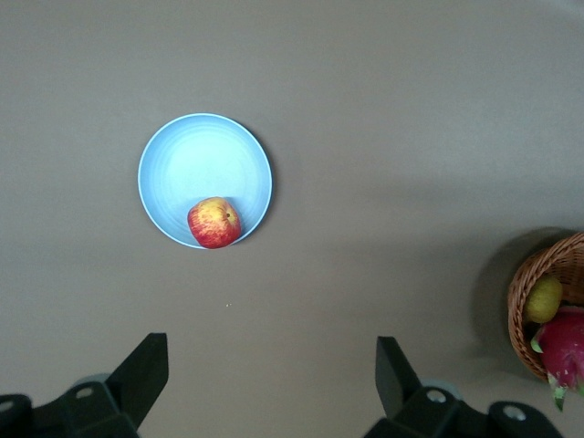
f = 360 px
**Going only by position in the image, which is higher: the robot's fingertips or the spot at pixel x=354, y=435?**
the robot's fingertips

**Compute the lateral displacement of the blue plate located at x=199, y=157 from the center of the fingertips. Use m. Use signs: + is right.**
-0.134

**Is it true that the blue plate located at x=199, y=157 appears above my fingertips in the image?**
yep

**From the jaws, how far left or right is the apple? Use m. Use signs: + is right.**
-0.101

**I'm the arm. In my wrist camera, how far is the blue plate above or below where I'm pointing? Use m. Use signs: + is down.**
-0.128

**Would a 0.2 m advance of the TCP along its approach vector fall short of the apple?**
yep

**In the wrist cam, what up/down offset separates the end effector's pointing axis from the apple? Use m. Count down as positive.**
-0.037

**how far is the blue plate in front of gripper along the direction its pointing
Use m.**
0.381

